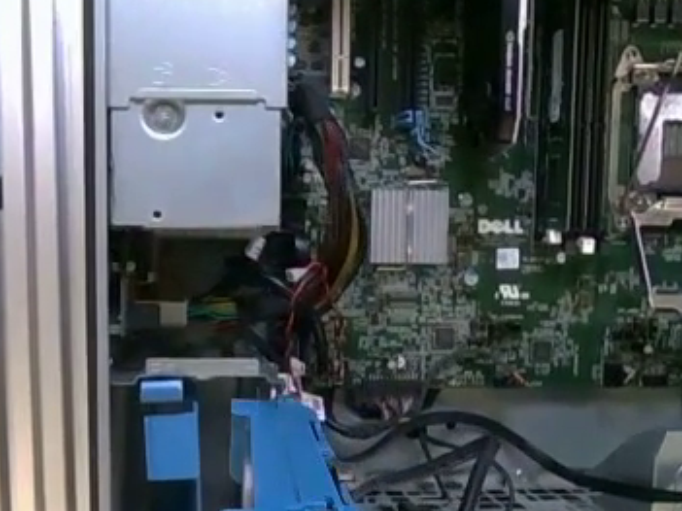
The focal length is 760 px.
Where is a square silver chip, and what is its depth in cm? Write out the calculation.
Position in the image: (410, 218)
Endpoints: (409, 189), (409, 265)
Size in the image = 265 - 189 = 76 px
Actual size ≈ 4.2 cm
Distance from the camera = focal length × actual size / size in the image = 760 × 4.2 / 76 = 42.0 cm
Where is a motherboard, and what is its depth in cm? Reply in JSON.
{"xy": [570, 115], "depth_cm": 42.8}
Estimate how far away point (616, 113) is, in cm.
43.3
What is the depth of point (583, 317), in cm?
44.5
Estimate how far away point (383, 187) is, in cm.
43.1
